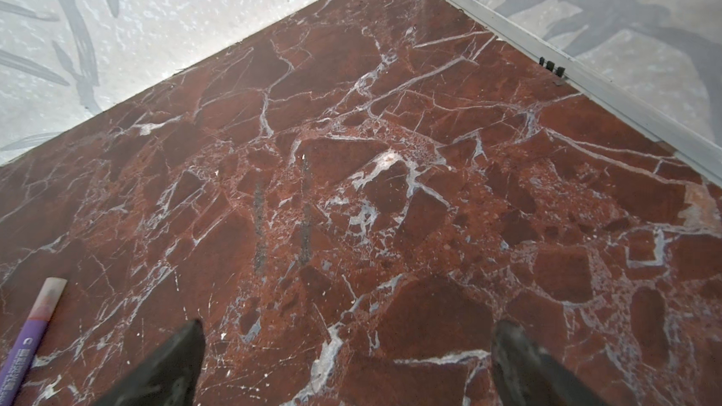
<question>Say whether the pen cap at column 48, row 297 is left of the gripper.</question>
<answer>yes</answer>
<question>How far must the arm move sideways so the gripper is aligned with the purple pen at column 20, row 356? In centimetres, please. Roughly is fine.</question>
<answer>left by 28 centimetres</answer>
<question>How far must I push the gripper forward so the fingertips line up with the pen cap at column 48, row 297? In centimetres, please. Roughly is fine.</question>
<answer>13 centimetres</answer>
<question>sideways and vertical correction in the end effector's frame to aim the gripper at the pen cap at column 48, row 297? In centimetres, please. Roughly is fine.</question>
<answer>left by 28 centimetres / down by 14 centimetres</answer>
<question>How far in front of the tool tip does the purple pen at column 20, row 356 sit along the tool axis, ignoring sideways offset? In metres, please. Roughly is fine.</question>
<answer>0.09 metres</answer>
